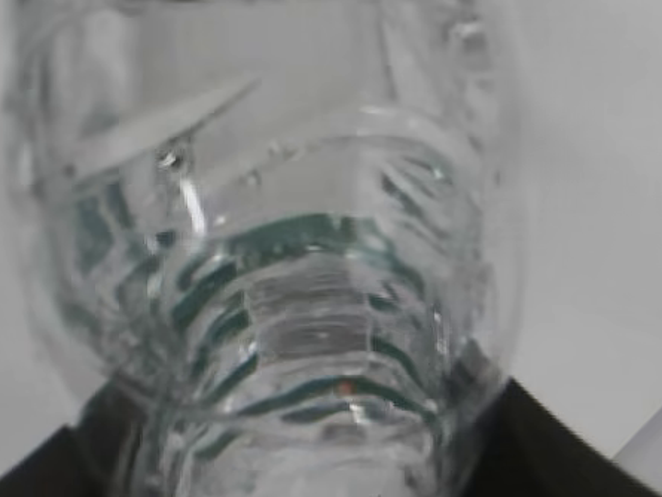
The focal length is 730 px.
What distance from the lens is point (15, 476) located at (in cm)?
8.0

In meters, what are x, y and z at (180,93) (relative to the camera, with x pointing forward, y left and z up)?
(0.235, 0.049, 0.051)

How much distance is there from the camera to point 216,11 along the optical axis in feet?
0.735

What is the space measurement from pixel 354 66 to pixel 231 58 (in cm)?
4.4

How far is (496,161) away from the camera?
29.6 cm

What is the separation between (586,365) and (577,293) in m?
0.059

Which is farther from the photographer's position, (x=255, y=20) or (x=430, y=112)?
(x=430, y=112)

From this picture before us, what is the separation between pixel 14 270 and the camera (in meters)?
0.253

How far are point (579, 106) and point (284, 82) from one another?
0.408 ft

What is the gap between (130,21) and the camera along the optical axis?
0.219m

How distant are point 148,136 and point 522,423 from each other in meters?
0.181

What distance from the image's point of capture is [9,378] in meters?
0.280

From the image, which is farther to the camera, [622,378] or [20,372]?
[622,378]

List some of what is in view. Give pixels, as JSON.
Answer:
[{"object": "clear ribbed bottle", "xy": [272, 241]}]

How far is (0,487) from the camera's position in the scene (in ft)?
0.255

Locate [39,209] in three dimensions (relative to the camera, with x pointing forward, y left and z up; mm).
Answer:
(243, 98, 13)

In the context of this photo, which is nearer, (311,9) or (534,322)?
(311,9)

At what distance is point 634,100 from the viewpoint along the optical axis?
0.984 feet
